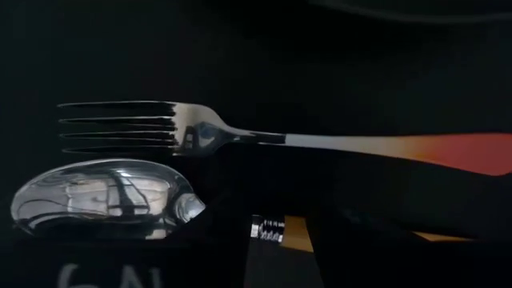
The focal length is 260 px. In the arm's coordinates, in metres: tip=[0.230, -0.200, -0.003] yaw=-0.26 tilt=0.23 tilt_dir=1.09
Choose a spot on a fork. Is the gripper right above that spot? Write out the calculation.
Fork: at (239, 138)
Spot straight below the gripper: (280, 188)
Error right in the picture ≈ -0.018 m
Error up in the picture ≈ 0.022 m
Picture right, in the arm's axes = (cos(yaw), sin(yaw)) = (cos(-0.26), sin(-0.26)) = (0.966, -0.257)
Picture up, in the arm's axes = (-sin(yaw), cos(yaw)) = (0.257, 0.966)
Move = error right × picture right + error up × picture up = -0.018 × (0.966, -0.257) + 0.022 × (0.257, 0.966) = (-0.012, 0.026) m
Target = tip + move = (0.230, -0.200) + (-0.012, 0.026) = (0.218, -0.174) m
Distance to move = √((-0.012)² + 0.026²) = 0.029 m
Lined up (within 0.02 m)? 0.029 ≥ 0.02, so no
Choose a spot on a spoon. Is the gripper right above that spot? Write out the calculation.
Spoon: at (101, 198)
Spot straight below the gripper: (280, 188)
Error right in the picture ≈ -0.076 m
Error up in the picture ≈ -0.003 m
Picture right, in the arm's axes = (cos(yaw), sin(yaw)) = (cos(-0.26), sin(-0.26)) = (0.966, -0.257)
Picture up, in the arm's axes = (-sin(yaw), cos(yaw)) = (0.257, 0.966)
Move = error right × picture right + error up × picture up = -0.076 × (0.966, -0.257) + (-0.003) × (0.257, 0.966) = (-0.074, 0.017) m
Target = tip + move = (0.230, -0.200) + (-0.074, 0.017) = (0.156, -0.183) m
Distance to move = √((-0.074)² + 0.017²) = 0.076 m
Lined up (within 0.02 m)? 0.076 ≥ 0.02, so no
